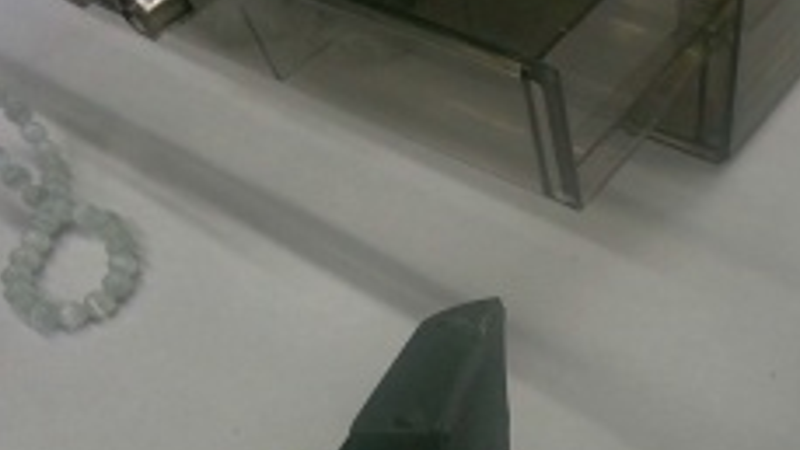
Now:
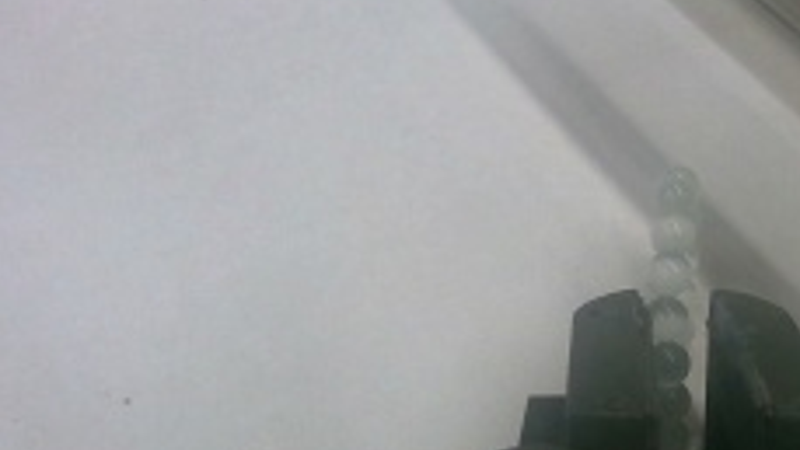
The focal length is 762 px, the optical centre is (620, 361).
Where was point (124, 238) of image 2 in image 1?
out of view
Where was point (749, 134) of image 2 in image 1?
[130, 65]
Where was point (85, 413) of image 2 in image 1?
out of view
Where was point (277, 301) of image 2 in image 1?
out of view
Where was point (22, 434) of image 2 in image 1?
out of view
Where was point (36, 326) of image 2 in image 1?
out of view
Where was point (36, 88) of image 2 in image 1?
out of view
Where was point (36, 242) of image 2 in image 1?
out of view
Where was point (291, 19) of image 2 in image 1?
out of view
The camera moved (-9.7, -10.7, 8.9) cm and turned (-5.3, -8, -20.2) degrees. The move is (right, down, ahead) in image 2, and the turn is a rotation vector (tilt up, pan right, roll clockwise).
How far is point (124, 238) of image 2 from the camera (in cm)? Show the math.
Match in image 1: out of view, so can't triangulate
Depth ≈ 12.7 cm
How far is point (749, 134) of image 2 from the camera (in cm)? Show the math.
Match in image 1: (130, 65)
Lens distortion: small
Corrected for the turn = (130, 65) rotated by (5.3, 8, 20.2) degrees = (385, -128)
Disparity in x = 385 - 749 = -364 px
Pixels from centre = 385 - 620 = -235 px
Depth = (focal length · move right - pixels from centre · move ahead) / disparity = (762 · (-9.7) - (-235) · 8.9) / (-364) = (-7391.4 - (-2091.5)) / (-364) = -5299.9 / (-364) = 14.6 cm
